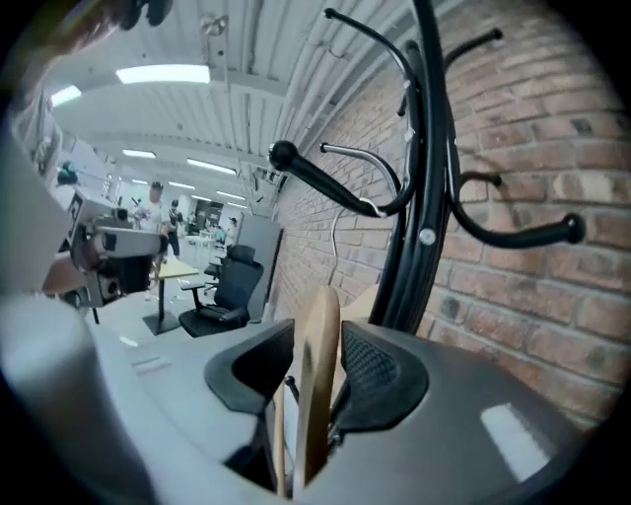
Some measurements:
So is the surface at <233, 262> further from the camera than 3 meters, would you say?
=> No
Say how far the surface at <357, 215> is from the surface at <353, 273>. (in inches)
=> About 8.6 inches
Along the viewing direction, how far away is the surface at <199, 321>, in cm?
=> About 95.6 centimeters
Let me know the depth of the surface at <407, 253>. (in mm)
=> About 109 millimeters
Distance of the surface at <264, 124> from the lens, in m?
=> About 1.711 meters
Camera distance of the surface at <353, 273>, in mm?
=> About 503 millimeters
